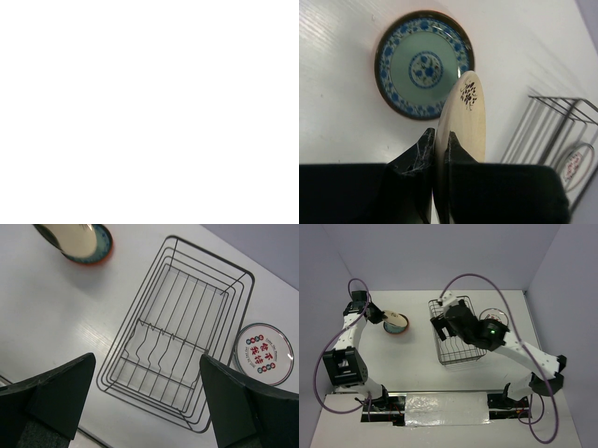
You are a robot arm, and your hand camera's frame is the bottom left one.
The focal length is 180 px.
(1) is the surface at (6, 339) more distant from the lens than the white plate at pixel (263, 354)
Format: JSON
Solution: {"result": false}
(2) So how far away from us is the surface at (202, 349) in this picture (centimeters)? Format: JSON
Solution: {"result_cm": 52}
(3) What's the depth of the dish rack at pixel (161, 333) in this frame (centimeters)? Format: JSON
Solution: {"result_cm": 51}
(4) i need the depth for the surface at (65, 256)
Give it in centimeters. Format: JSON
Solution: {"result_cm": 51}
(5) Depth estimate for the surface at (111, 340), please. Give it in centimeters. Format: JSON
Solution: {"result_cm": 49}
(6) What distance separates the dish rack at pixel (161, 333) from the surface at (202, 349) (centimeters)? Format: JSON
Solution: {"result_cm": 12}
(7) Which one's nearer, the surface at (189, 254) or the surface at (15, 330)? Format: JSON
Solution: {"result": "surface at (15, 330)"}
